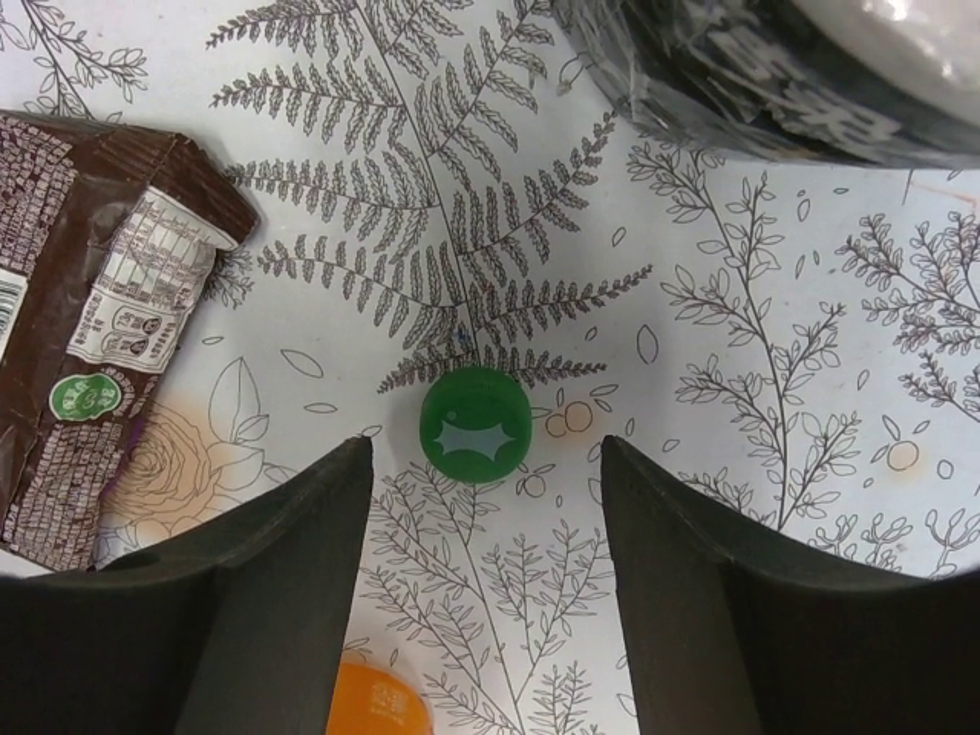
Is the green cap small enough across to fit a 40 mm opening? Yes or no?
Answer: Yes.
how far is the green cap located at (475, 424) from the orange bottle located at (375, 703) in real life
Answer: Approximately 92 mm.
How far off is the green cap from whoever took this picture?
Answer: Approximately 153 mm.
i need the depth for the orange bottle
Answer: Approximately 176 mm.
